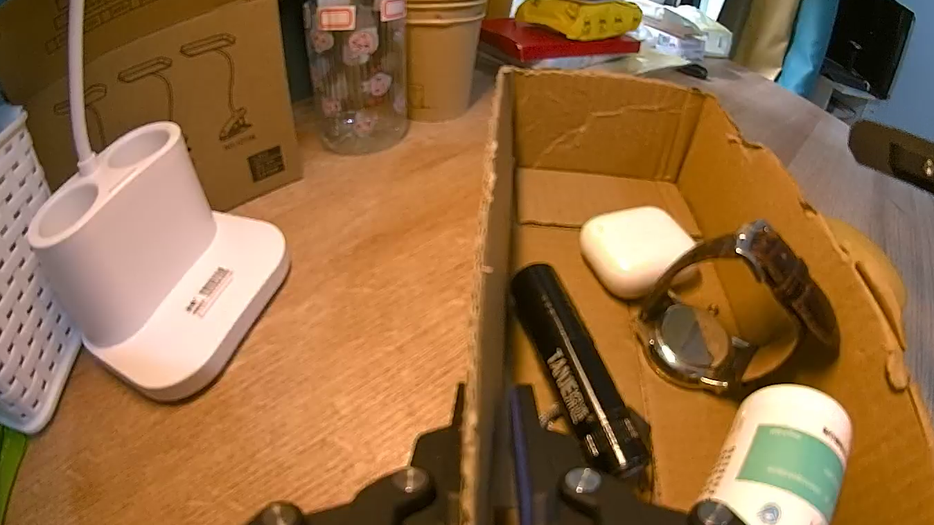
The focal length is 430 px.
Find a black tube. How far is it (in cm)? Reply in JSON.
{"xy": [573, 365], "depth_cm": 13.6}
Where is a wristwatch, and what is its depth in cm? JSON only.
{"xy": [686, 341], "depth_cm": 15.5}
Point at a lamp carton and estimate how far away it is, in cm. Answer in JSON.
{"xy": [168, 53], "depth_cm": 13.8}
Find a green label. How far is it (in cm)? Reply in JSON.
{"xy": [788, 469], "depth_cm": 7.9}
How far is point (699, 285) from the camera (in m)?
0.186
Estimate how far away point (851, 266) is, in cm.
10.5
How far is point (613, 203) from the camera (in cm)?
22.6
